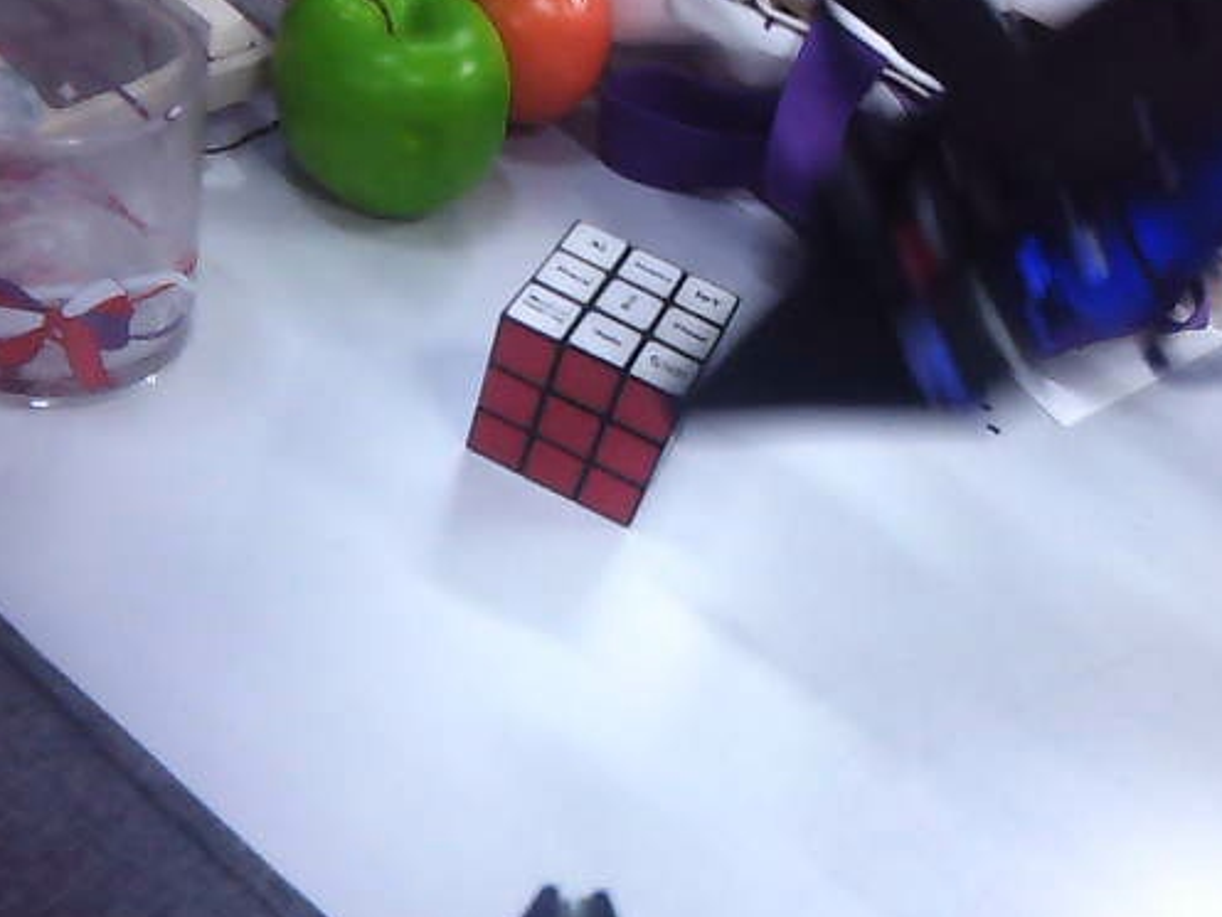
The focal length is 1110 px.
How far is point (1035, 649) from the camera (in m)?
0.360
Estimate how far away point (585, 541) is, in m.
0.330
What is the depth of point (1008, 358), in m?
0.216
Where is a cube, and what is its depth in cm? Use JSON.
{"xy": [607, 334], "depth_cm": 30.1}
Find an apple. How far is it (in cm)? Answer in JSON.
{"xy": [390, 62], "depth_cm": 35.3}
